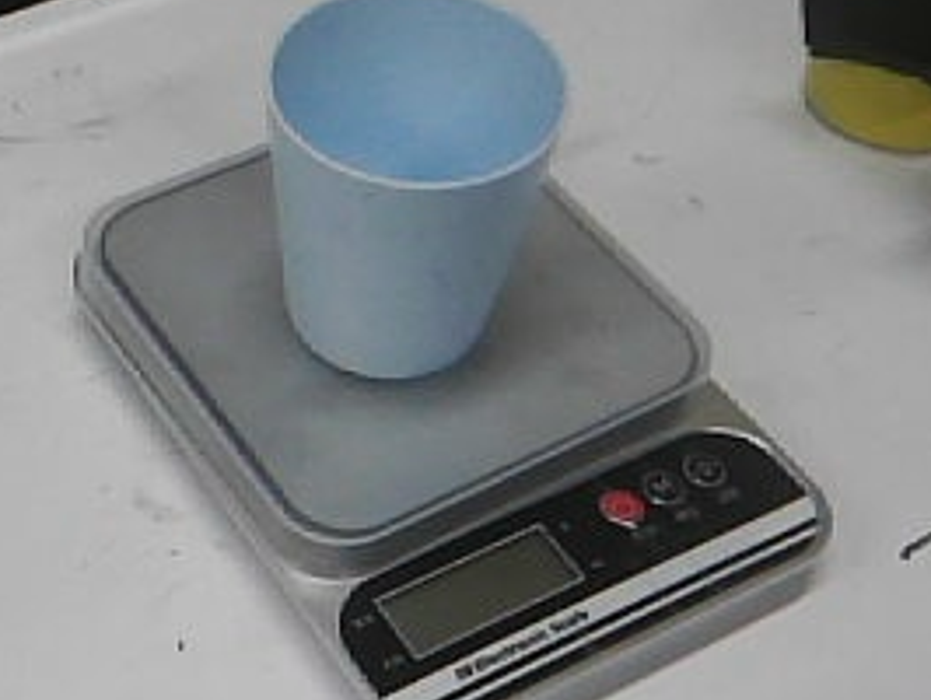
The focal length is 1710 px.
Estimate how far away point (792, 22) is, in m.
0.642
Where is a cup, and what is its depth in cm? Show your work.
Pixel: (418, 99)
Edges: (274, 183), (540, 183)
Apparent span = 540 - 274 = 266 px
True span ≈ 6.6 cm
Distance from the camera = focal length * true span / apparent span = 1710 * 6.6 / 266 = 42.4 cm
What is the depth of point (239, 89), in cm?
61.1
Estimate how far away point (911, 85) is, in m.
0.576
